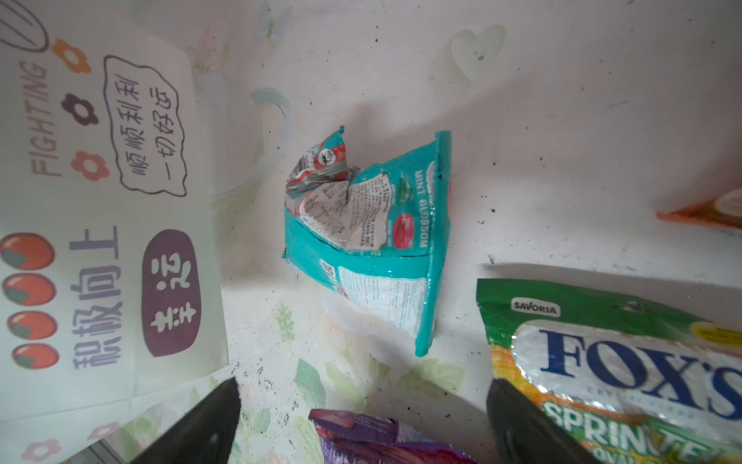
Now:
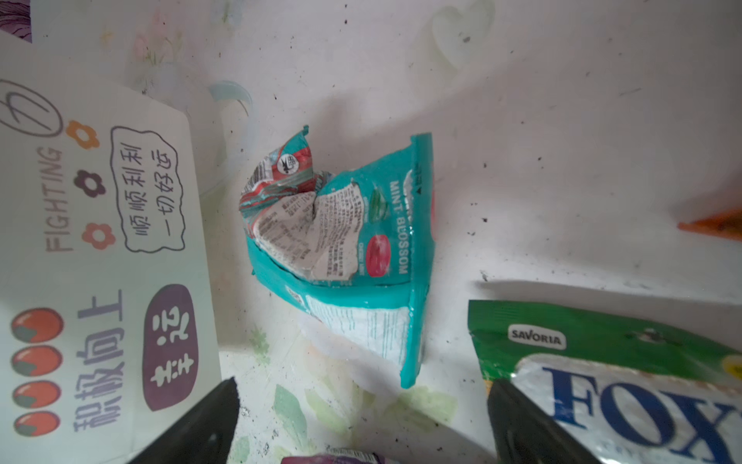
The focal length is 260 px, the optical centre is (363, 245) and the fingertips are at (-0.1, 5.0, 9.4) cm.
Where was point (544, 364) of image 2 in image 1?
[541, 327]
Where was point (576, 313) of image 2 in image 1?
[570, 288]
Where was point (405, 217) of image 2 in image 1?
[426, 200]
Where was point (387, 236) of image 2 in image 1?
[411, 215]
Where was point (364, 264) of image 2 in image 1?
[391, 237]
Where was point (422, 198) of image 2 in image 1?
[442, 182]
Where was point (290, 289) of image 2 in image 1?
[324, 262]
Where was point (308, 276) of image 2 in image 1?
[345, 246]
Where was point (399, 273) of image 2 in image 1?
[420, 246]
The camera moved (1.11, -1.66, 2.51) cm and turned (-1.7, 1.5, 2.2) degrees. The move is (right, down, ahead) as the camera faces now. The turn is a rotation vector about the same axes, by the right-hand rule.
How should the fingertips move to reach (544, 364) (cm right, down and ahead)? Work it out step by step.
In image 1: (541, 327)
Lens distortion: small
Corrected for the turn = (541, 327) rotated by (1.7, -1.5, -2.2) degrees = (533, 311)
Shift in y = 311 - 364 = -53 px
Pixels from centre = 311 - 245 = 66 px
Depth = (focal length * move down - pixels from centre * move ahead) / shift = (260 * (-1.66) - 66 * 2.51) / (-53) = (-431.6 - 165.66) / (-53) = -597.26 / (-53) = 11.3 cm
Right of the camera ≈ 7.9 cm
Down from the camera ≈ 4.8 cm
From the fingertips = (right, down, depth) - fingertips = (7.9, 4.8, 11.3) - (-0.1, 5.0, 9.4) = (8.0, -0.2, 1.9) cm
Between the fingers? no
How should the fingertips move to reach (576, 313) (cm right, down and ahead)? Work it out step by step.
In image 1: (570, 288)
Lens distortion: small
Corrected for the turn = (570, 288) rotated by (1.7, -1.5, -2.2) degrees = (560, 272)
Shift in y = 272 - 313 = -41 px
Pixels from centre = 272 - 245 = 27 px
Depth = (focal length * move down - pixels from centre * move ahead) / shift = (260 * (-1.66) - 27 * 2.51) / (-41) = (-431.6 - 67.77) / (-41) = -499.37 / (-41) = 12.2 cm
Right of the camera ≈ 10.0 cm
Down from the camera ≈ 2.9 cm
From the fingertips = (right, down, depth) - fingertips = (10.0, 2.9, 12.2) - (-0.1, 5.0, 9.4) = (10.1, -2.1, 2.8) cm
Between the fingers? no
